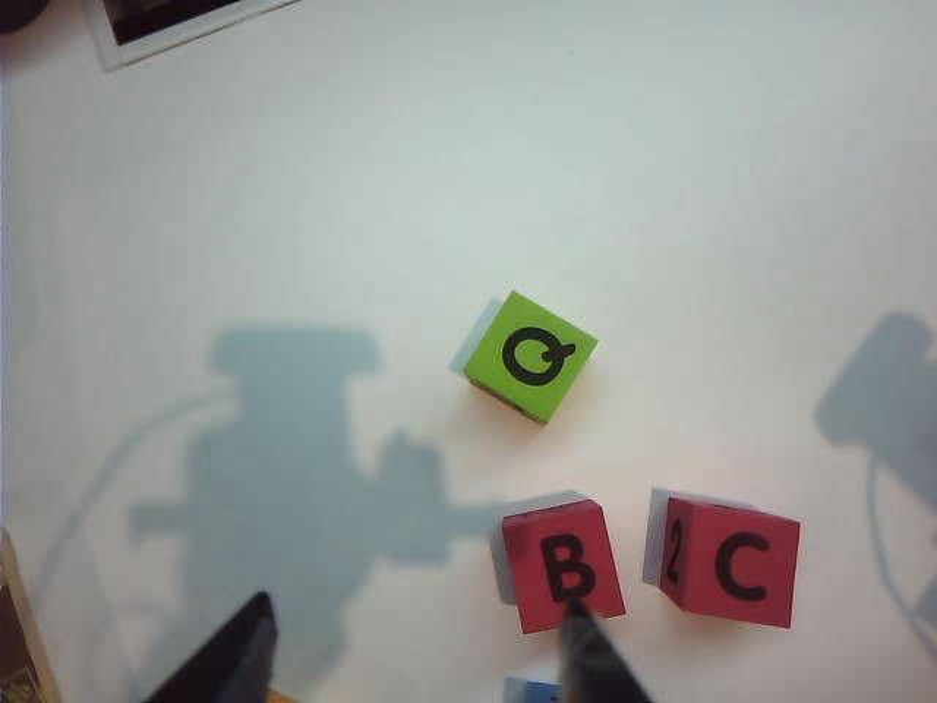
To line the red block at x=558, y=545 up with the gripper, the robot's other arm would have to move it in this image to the left.
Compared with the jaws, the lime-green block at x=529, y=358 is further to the right in the image.
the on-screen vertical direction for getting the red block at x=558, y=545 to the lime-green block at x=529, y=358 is up
